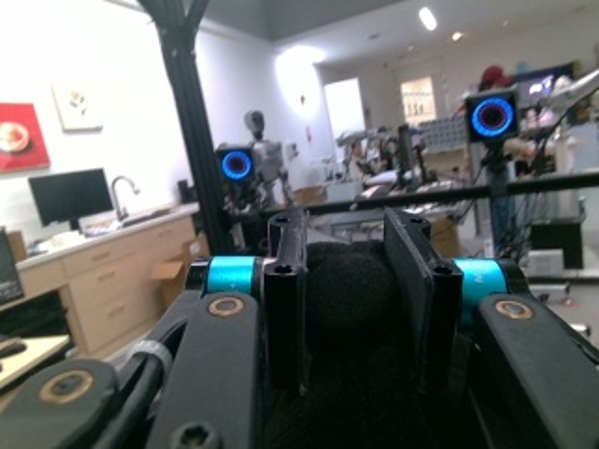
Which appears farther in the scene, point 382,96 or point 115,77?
point 382,96

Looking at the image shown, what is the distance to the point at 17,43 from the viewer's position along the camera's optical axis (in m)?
2.936

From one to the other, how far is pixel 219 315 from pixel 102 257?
3.206 meters

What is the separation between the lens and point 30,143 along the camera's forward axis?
2.943 meters

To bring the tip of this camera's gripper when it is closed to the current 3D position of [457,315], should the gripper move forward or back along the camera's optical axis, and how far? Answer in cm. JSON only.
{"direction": "back", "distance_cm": 3.4}

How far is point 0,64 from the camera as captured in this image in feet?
9.257

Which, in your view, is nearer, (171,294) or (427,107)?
(171,294)

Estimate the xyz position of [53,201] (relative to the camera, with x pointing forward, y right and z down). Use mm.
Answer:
(2950, -1778, -170)

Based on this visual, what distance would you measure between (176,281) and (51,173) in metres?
1.228

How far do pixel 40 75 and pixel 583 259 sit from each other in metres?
4.163

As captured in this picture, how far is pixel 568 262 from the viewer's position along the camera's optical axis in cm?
280.7

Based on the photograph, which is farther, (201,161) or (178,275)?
(178,275)

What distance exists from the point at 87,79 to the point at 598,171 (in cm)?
362.5

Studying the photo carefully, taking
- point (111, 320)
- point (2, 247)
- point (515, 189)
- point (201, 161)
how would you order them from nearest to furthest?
point (515, 189) → point (201, 161) → point (2, 247) → point (111, 320)

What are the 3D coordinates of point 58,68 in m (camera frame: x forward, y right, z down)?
(3.190, -1.882, -1.224)

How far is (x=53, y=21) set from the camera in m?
3.198

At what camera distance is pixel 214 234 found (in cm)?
162.1

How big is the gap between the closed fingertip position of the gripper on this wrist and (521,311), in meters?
0.051

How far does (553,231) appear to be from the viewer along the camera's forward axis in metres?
2.807

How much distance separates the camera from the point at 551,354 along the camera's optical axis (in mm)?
60

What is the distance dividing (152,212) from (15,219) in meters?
1.114

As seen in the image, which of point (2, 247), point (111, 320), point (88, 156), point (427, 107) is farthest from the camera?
point (427, 107)

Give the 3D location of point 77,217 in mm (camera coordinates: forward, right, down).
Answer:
(3092, -1679, -50)

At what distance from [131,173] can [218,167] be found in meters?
2.458

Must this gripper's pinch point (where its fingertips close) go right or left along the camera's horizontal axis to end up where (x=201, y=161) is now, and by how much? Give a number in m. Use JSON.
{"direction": "left", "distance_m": 0.382}

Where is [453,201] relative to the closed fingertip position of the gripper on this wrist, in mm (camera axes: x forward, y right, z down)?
(1119, 460, -79)

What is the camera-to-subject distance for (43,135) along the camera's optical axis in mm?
3027
